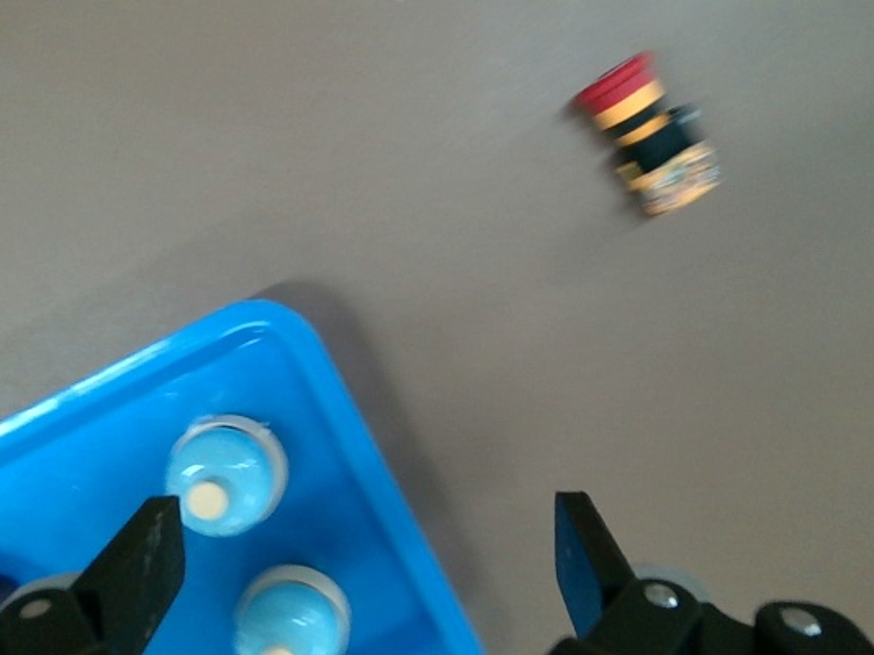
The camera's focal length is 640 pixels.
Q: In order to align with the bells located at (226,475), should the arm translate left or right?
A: left
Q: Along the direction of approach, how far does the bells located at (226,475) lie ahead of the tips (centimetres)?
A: 16.1 cm
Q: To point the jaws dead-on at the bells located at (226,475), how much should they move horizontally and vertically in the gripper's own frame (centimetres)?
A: left by 8.3 cm, then down by 6.4 cm
